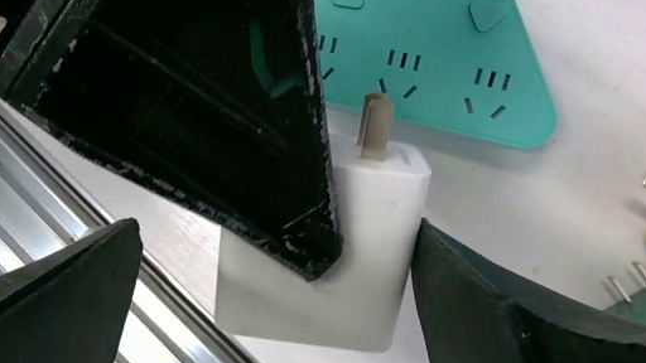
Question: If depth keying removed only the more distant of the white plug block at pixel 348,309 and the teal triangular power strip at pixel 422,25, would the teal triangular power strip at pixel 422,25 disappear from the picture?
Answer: Yes.

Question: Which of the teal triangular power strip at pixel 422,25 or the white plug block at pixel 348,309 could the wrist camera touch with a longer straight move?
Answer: The teal triangular power strip.

